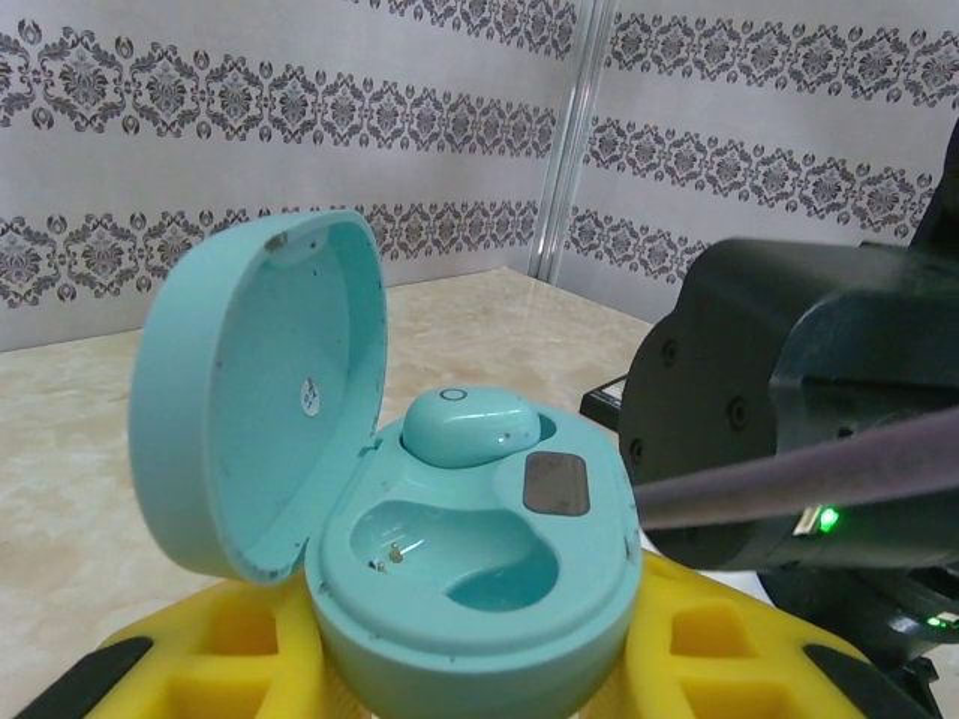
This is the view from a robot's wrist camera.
Express the location of the lid relative to the camera as a 3D vector in m, with the axes being x forward, y left, z up. (0.074, 0.026, 0.000)
Where would the seated earbud be in the camera's coordinate system (x forward, y left, z up)? Give x, y, z in m. (0.085, 0.002, -0.009)
